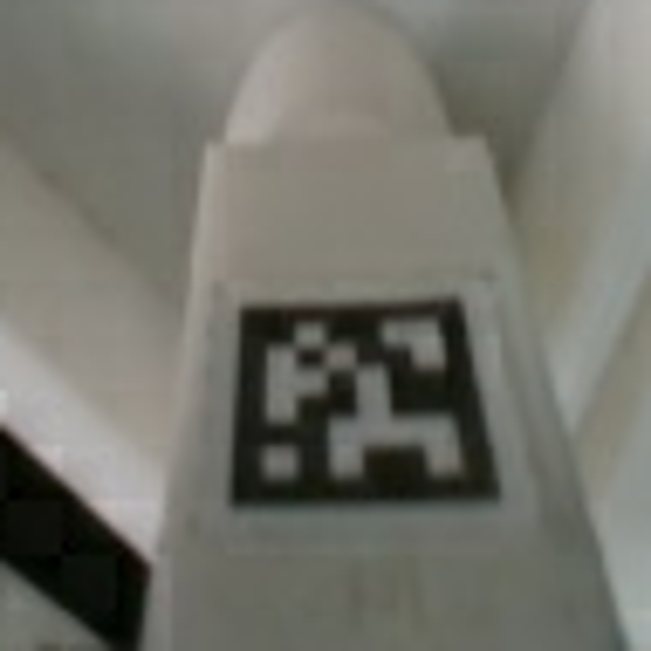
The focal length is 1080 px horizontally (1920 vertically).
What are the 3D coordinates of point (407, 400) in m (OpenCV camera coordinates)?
(0.006, 0.003, 0.080)

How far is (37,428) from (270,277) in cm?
4.9

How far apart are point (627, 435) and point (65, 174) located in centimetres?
7.6

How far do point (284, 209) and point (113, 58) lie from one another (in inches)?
2.15

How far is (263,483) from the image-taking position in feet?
0.243

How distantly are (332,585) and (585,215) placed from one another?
2.67 inches

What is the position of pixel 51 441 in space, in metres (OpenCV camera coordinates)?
(-0.032, 0.008, 0.128)

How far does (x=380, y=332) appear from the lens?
0.280 ft

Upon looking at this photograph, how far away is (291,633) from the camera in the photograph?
66mm

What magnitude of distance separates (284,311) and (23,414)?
0.052 m

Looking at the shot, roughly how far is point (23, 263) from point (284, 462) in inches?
2.70

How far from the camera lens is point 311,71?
135 millimetres

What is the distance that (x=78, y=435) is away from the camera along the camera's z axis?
0.421ft

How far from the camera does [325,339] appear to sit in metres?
0.085

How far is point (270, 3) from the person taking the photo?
14.2 centimetres

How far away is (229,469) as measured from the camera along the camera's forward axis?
0.075m

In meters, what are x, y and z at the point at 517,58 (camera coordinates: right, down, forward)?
(0.026, -0.020, 0.145)

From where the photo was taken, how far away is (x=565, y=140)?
0.456 feet
